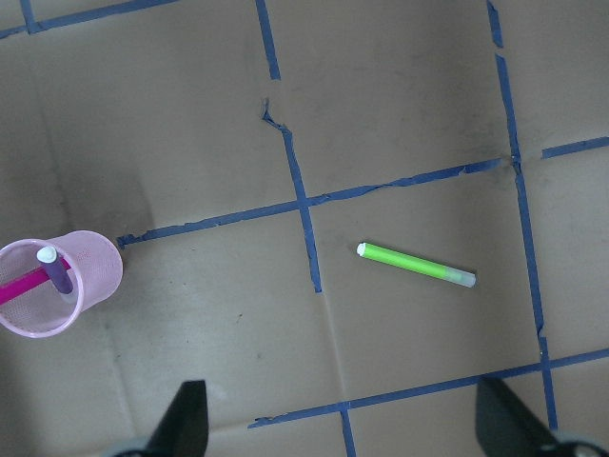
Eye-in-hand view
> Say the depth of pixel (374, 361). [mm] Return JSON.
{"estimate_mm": 502}
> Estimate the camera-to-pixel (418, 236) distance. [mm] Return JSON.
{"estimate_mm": 487}
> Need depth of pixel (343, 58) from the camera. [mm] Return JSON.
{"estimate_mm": 465}
